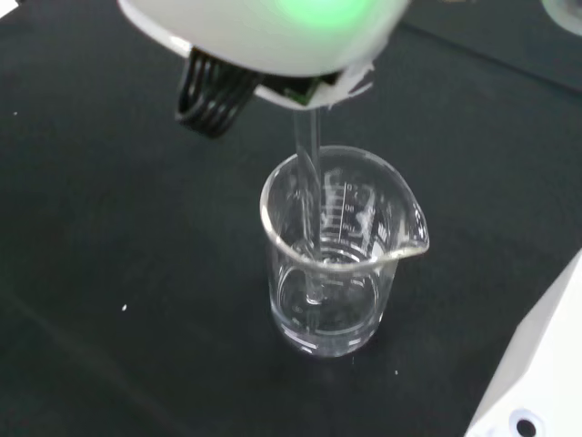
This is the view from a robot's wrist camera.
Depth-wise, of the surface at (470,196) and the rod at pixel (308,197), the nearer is the rod at pixel (308,197).
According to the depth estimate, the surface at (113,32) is 460 millimetres from the camera.
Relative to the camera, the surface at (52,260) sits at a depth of 337 millimetres.
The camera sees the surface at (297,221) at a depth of 289 millimetres.
